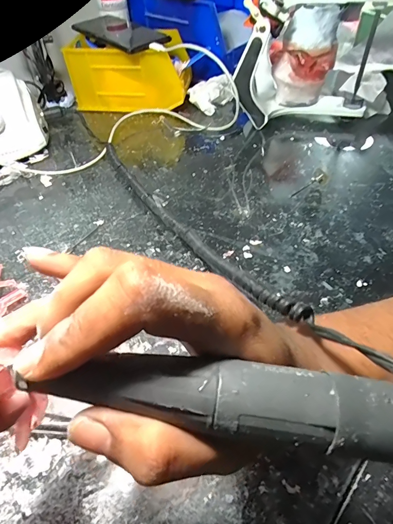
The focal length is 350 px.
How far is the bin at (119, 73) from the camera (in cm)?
54.2
